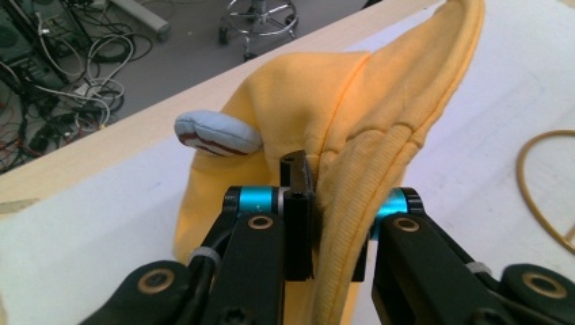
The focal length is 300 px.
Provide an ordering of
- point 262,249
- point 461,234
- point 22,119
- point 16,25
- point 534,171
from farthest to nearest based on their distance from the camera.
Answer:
1. point 22,119
2. point 16,25
3. point 534,171
4. point 461,234
5. point 262,249

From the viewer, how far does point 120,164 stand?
0.30m

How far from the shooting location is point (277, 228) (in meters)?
0.07

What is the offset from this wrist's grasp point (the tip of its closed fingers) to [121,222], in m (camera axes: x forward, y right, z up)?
(0.152, -0.161, -0.047)

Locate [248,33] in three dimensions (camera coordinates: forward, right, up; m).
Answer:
(1.299, -0.172, 0.574)

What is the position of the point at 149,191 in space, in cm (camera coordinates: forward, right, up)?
(28.2, -13.2, -2.8)

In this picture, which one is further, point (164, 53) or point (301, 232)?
point (164, 53)

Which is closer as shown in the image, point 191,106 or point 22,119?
point 191,106

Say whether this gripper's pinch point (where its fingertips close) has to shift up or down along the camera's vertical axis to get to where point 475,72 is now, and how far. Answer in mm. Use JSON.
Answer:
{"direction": "up", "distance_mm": 125}

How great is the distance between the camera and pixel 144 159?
30.0 centimetres

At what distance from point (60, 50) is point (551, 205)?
1597mm

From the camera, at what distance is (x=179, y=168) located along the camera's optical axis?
0.972ft

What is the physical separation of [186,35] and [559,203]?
4.808 ft

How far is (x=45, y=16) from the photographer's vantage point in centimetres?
112.3

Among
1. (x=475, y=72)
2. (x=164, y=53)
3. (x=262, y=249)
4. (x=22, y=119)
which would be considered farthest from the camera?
(x=164, y=53)

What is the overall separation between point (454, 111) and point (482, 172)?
0.08 metres

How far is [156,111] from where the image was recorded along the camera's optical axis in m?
0.36

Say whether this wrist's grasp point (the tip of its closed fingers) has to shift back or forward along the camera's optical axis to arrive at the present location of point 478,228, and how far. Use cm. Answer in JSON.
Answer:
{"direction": "forward", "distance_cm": 15.7}

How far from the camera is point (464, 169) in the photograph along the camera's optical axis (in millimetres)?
303

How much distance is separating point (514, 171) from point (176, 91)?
1172 millimetres

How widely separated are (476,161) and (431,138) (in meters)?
0.05

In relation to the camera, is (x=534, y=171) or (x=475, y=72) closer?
(x=534, y=171)

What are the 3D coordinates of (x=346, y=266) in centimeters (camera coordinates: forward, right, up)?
(7.6, 1.5, -2.7)

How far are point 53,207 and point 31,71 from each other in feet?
3.74

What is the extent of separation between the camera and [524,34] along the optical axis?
1.388 ft

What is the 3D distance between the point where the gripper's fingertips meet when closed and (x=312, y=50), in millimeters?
349

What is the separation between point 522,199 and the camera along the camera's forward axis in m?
0.29
